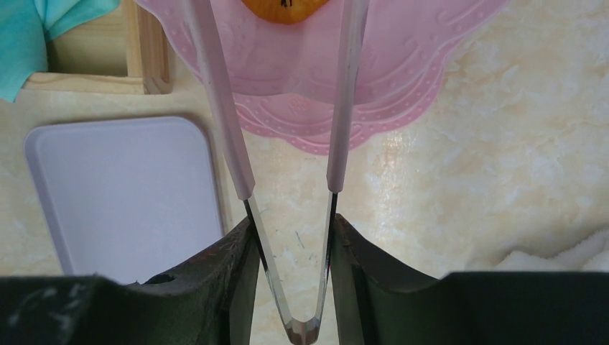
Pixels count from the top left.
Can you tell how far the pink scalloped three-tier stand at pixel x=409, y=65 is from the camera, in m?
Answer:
0.110 meters
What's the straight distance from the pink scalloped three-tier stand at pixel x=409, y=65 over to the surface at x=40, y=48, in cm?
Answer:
36.1 centimeters
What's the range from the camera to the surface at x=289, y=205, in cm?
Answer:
36.1 centimeters
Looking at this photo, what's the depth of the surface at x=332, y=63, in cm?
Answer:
11.6 centimeters
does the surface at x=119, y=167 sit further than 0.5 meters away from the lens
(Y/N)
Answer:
N
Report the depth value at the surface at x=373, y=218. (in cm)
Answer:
35.8 centimeters
